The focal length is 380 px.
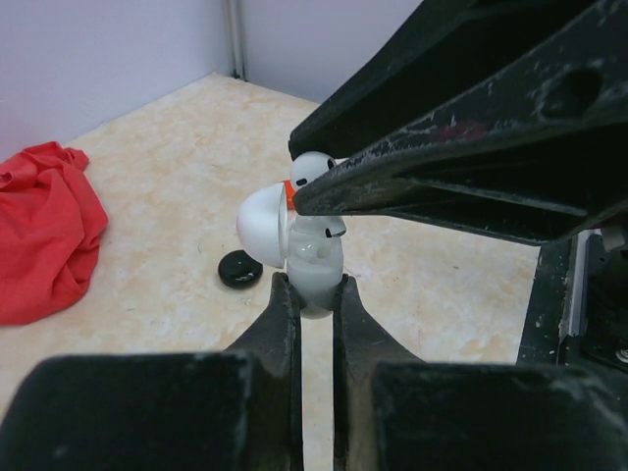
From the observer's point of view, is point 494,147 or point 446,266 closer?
point 494,147

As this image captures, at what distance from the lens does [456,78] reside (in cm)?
9.5

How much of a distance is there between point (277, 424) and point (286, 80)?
870mm

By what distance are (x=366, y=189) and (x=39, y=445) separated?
87 mm

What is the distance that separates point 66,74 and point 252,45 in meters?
0.389

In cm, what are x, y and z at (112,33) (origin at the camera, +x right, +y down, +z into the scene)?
(-33.3, -32.6, 61.1)

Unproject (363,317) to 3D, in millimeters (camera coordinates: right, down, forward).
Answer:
(12, 21, 101)

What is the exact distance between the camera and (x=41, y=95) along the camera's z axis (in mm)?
557

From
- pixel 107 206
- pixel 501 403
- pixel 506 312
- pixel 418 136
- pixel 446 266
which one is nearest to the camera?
pixel 501 403

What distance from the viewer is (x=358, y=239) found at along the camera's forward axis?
481mm

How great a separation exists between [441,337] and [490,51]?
34.3 centimetres

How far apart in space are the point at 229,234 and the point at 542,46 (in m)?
0.440

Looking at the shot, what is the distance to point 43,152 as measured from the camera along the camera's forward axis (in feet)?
1.885

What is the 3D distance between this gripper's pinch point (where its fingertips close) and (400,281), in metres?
0.302

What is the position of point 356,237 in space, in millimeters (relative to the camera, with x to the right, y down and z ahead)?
(47, 2, 483)

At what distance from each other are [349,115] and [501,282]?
40.1 centimetres

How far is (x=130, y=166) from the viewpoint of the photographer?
0.570 m

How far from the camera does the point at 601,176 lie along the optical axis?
87mm

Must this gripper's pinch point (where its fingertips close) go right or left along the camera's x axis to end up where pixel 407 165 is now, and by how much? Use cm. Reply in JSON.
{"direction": "right", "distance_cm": 2.0}

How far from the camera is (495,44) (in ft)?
0.281

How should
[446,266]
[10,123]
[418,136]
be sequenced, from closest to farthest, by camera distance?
1. [418,136]
2. [446,266]
3. [10,123]

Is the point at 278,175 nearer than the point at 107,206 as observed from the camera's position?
No

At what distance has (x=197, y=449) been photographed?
0.031m

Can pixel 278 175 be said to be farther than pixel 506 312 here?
Yes

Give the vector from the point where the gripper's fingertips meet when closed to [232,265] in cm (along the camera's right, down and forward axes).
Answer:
(-9.5, 1.3, 26.6)

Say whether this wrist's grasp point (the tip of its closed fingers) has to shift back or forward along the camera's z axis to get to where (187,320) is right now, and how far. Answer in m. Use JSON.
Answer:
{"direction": "forward", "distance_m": 0.237}

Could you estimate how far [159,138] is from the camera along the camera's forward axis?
63.0 centimetres
